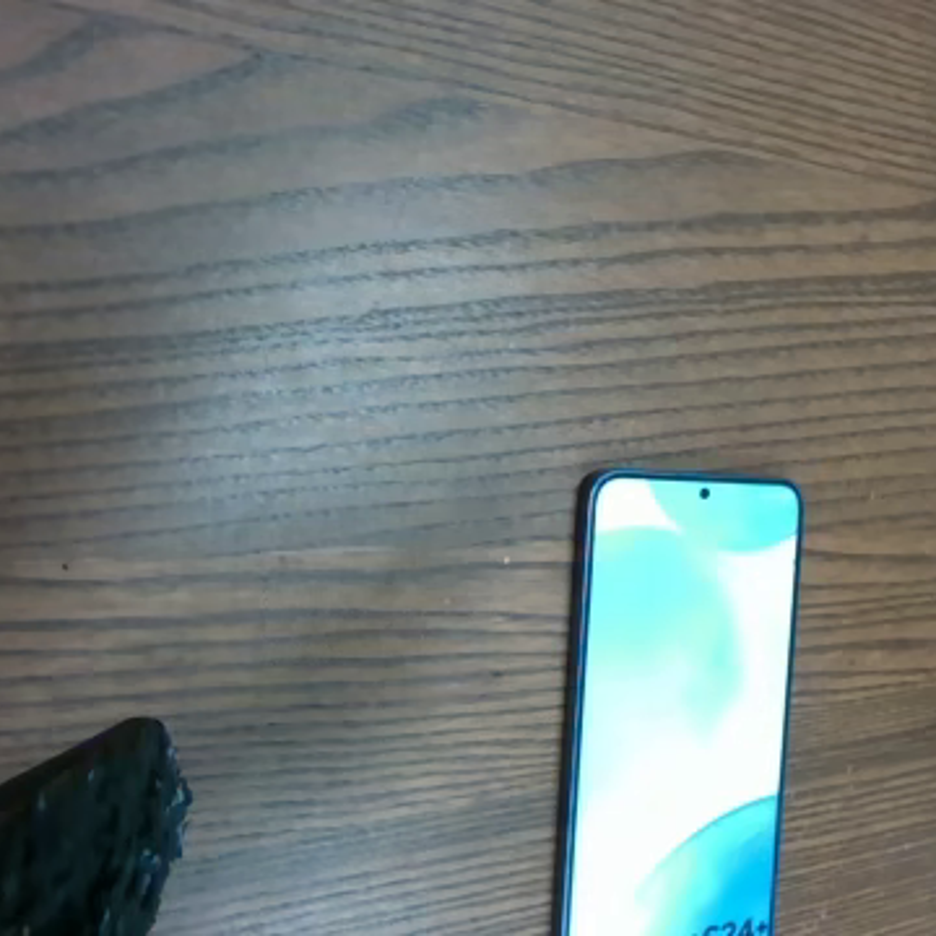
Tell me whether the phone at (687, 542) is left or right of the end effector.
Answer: Easy: right.
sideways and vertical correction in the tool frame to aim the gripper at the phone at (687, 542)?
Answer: It's 2.8 cm right and 5.6 cm down in the gripper's frame.
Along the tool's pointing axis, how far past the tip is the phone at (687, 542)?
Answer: 14.5 cm forward.
